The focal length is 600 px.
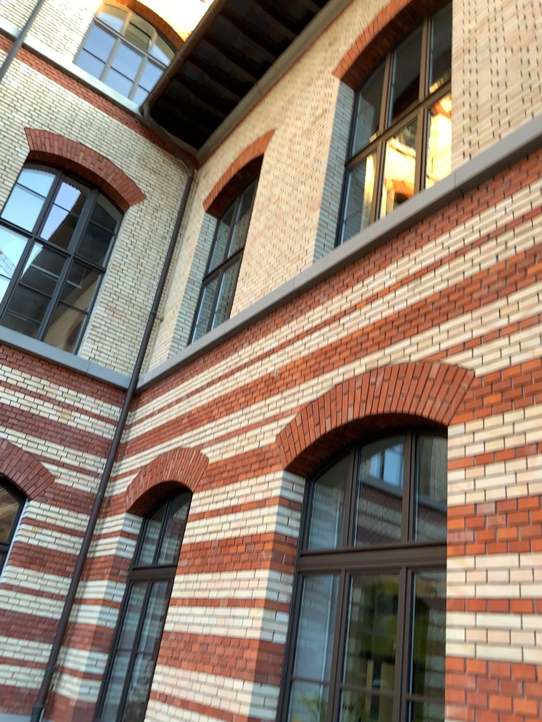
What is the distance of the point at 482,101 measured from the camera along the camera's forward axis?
4.57m

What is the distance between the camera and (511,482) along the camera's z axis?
3193 millimetres

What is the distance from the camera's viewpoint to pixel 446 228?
4531 mm

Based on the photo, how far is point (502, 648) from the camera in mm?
2857

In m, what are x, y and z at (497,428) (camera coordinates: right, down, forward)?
(1.29, 0.43, 3.42)

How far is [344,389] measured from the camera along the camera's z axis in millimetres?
4797

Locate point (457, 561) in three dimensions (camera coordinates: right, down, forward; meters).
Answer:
(1.02, 1.13, 3.26)

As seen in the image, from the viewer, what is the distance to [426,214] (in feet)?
15.8

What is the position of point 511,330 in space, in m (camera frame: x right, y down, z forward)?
(1.46, -0.14, 3.62)

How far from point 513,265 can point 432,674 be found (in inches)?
101

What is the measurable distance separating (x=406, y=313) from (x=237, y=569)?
2.49m

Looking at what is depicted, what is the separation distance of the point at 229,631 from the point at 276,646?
446mm

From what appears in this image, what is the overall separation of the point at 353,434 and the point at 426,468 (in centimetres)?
67

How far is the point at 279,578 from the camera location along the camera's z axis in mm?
4625

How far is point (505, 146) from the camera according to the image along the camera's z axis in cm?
420

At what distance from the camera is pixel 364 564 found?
4133 millimetres
